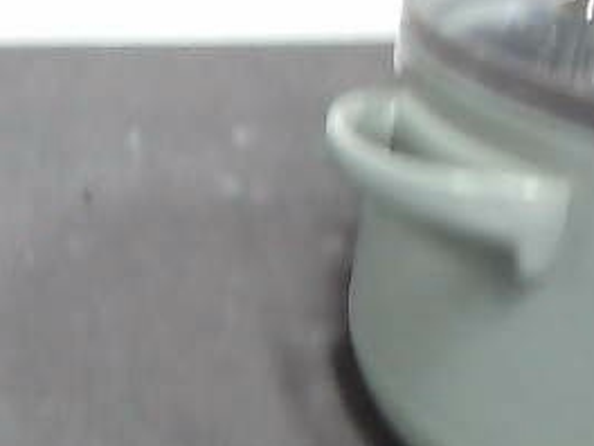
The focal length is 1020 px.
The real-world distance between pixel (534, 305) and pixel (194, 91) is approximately 45.4 cm.
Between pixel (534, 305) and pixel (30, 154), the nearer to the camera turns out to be pixel (534, 305).
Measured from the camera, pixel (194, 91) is 68.5 cm away.
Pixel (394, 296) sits 31.1 cm from the camera.
